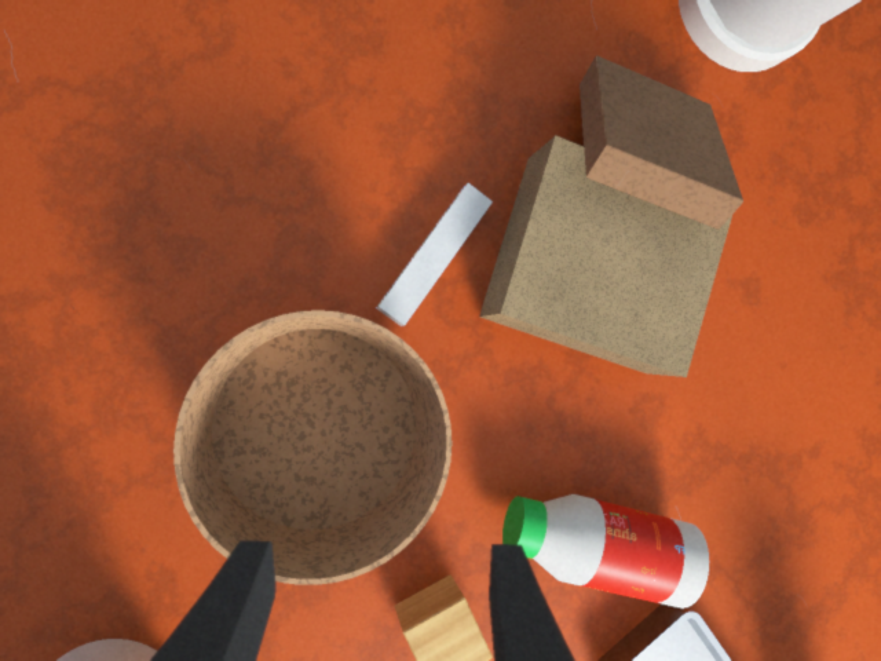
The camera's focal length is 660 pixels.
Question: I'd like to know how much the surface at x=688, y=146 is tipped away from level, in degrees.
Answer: Approximately 39°.

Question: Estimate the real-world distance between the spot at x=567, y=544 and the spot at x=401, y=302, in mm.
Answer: Approximately 152 millimetres.

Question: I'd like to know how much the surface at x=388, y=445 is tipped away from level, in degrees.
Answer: Approximately 0°.

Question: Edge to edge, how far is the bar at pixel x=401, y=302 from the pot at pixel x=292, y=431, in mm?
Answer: Approximately 14 millimetres.

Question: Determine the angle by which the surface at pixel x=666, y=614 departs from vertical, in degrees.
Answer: Approximately 0°.

